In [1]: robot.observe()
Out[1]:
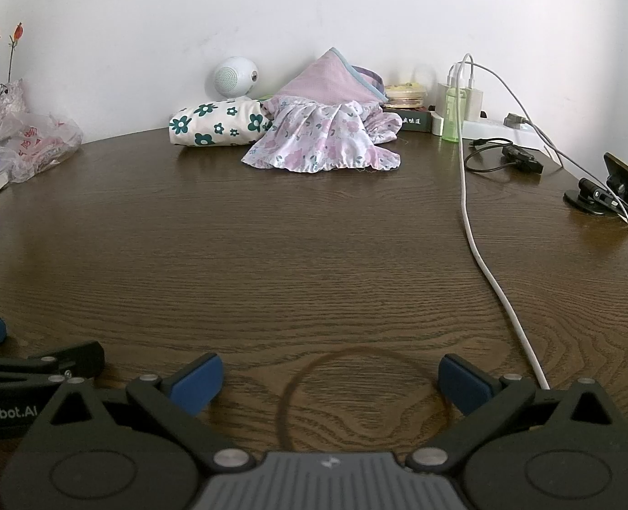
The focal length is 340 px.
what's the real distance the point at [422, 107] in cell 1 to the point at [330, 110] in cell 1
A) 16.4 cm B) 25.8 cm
B) 25.8 cm
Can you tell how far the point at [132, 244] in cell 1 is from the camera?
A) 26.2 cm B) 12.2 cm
A) 26.2 cm
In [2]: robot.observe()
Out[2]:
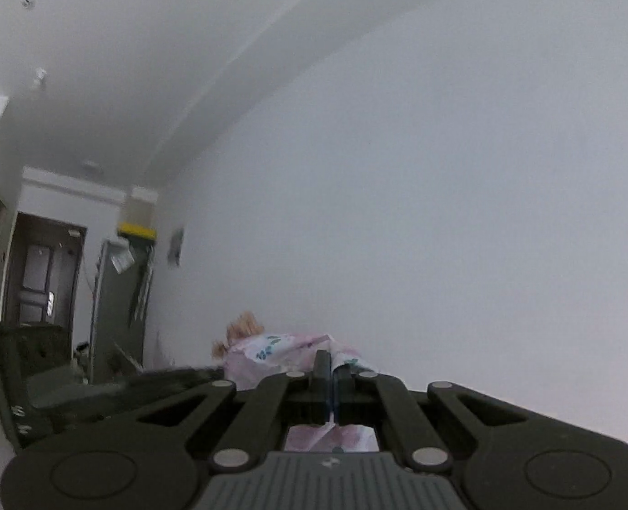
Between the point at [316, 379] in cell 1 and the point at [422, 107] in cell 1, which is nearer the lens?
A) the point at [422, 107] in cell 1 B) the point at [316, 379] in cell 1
B) the point at [316, 379] in cell 1
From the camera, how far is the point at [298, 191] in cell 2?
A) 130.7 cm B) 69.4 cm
A) 130.7 cm
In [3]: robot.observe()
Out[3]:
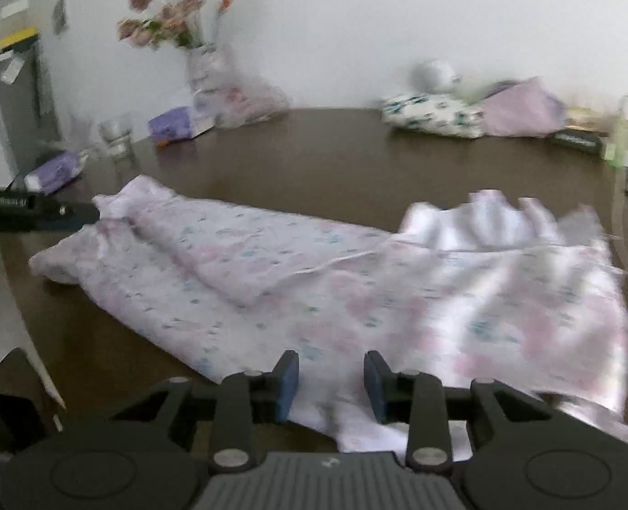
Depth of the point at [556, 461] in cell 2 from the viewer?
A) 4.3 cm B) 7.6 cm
A) 4.3 cm
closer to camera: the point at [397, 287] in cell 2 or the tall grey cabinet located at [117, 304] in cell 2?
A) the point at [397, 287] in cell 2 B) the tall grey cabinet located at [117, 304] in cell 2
A) the point at [397, 287] in cell 2
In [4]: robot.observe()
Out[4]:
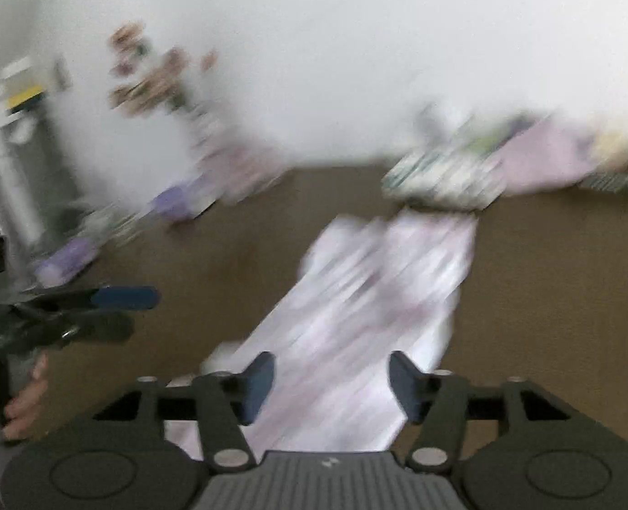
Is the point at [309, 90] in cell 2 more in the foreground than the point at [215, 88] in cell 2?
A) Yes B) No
A) Yes
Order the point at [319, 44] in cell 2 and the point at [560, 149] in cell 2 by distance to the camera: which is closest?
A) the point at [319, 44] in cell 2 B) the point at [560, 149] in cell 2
B) the point at [560, 149] in cell 2
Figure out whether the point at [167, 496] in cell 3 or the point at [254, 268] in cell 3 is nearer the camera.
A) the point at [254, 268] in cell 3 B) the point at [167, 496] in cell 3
B) the point at [167, 496] in cell 3
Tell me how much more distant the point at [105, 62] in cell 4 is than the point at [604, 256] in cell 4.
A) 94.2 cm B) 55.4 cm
A) 94.2 cm
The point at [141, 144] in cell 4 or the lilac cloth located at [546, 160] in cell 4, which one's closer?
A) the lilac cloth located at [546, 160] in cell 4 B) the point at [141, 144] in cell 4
A) the lilac cloth located at [546, 160] in cell 4
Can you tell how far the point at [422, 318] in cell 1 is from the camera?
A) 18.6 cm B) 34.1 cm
A) 18.6 cm
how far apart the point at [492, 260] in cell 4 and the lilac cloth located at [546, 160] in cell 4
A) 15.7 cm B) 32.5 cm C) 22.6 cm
C) 22.6 cm
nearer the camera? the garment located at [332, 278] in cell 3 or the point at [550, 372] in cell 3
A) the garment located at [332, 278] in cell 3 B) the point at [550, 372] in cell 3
B) the point at [550, 372] in cell 3
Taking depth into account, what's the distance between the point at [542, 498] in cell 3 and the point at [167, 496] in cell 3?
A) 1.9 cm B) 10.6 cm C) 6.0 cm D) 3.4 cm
C) 6.0 cm
